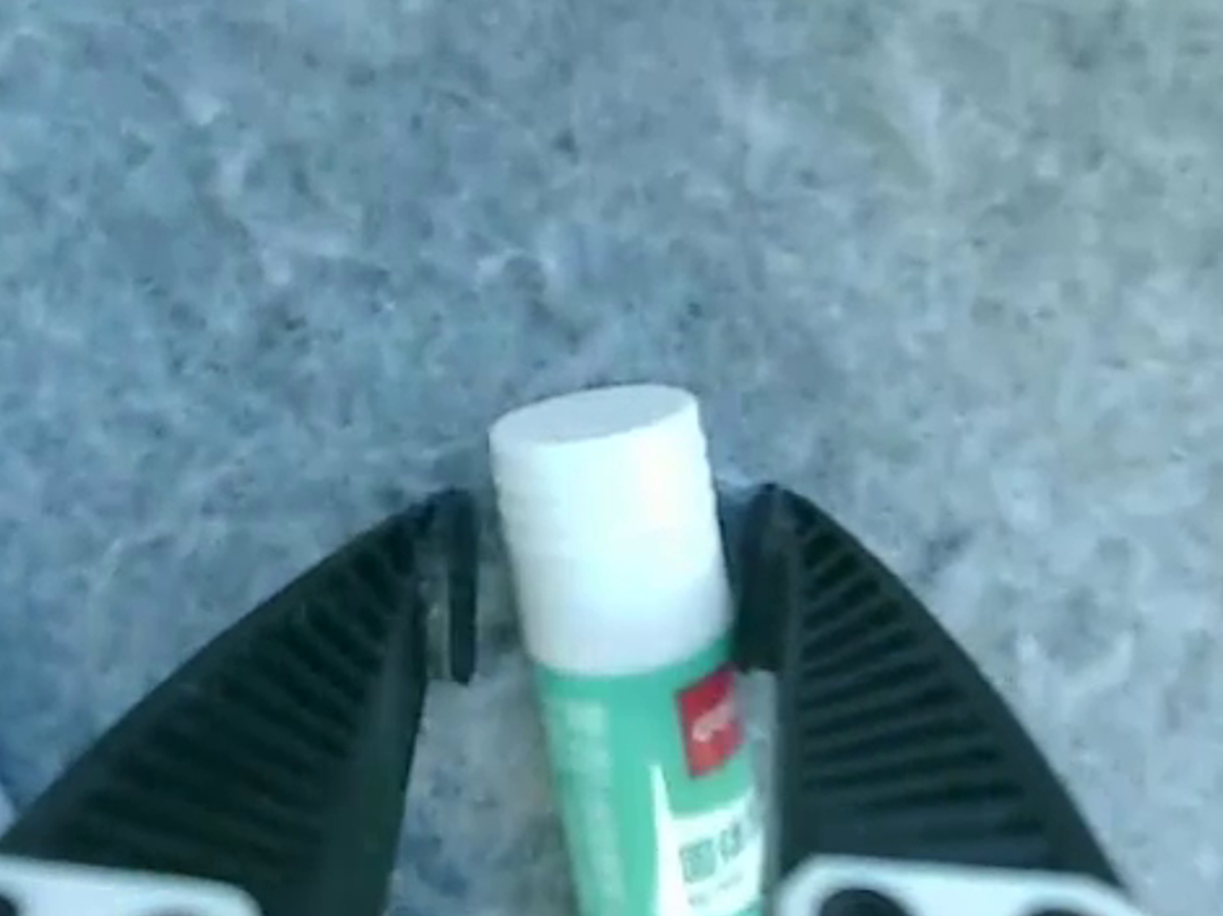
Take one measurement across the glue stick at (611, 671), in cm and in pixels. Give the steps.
True size: about 2.0 cm
Endpoints: (539, 685), (729, 650)
Size in the image = sqrt((729 - 539)^2 + (685 - 650)^2) = 193 px
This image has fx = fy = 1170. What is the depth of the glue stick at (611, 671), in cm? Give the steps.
Distance from the camera = focal length * true size / size in the image = 1170 * 2.0 / 193 = 12.1 cm
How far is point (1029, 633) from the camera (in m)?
0.131
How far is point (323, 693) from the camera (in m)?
0.097
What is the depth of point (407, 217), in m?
0.125
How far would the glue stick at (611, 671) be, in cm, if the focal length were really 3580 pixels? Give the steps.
Distance from the camera = focal length * true size / size in the image = 3580 * 2.0 / 193 = 37.1 cm
